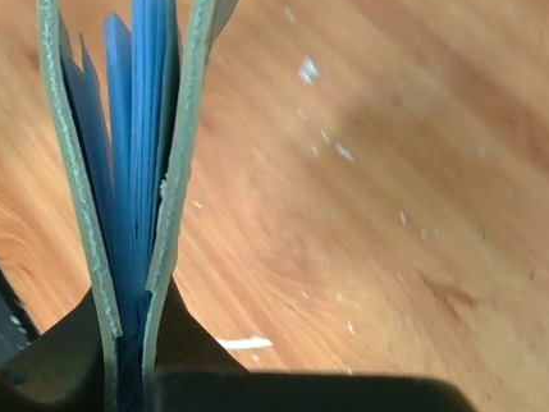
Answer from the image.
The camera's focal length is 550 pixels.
Which one is deeper in the image, point (311,183) or the card holder at pixel (142,145)? Answer in JSON.

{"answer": "point (311,183)"}

Which one is deeper in the image, point (498,369) or point (4,246)? Answer in JSON.

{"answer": "point (4,246)"}

Which one is deeper in the image, point (541,81) or point (228,339)? Answer in JSON.

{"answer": "point (228,339)"}

Point (282,179) is how far from the camera (inches)? Answer in JSON.

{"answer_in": 10.6}

Let me know the depth of point (449,278). [inches] Answer in JSON.

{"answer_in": 9.7}

